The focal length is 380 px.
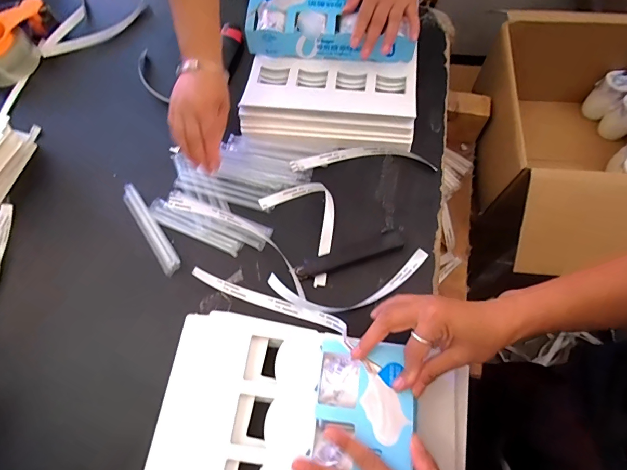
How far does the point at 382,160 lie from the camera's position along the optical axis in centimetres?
59.8

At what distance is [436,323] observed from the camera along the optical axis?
35.9cm

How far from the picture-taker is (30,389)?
466 millimetres

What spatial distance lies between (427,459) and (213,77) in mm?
502

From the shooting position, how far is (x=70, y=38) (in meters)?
0.70

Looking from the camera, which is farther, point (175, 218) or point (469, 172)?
point (469, 172)

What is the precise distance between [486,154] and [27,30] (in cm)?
85.3

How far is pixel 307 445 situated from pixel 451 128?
608 mm

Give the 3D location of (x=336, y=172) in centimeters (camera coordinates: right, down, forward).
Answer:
(3.4, -9.5, 57.6)

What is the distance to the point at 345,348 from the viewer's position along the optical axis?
15.86 inches

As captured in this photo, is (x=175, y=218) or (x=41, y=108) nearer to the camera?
(x=175, y=218)

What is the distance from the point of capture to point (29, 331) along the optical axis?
1.610 ft

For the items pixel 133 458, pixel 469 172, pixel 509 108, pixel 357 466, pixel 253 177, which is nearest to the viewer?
pixel 357 466

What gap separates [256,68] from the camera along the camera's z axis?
63.5 centimetres

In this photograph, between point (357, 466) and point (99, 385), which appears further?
point (99, 385)

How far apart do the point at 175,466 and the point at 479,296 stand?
1.04 metres

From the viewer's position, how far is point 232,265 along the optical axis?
0.53m

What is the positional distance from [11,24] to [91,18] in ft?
0.45

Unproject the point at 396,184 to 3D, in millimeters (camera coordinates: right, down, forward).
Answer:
(126, -76, 577)

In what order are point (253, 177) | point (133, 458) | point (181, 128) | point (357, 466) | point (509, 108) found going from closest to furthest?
point (357, 466) → point (133, 458) → point (181, 128) → point (253, 177) → point (509, 108)

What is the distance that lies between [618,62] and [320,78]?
0.61 m

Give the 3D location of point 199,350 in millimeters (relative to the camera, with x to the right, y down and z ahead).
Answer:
(-130, 132, 436)

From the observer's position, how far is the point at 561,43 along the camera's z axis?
741 mm
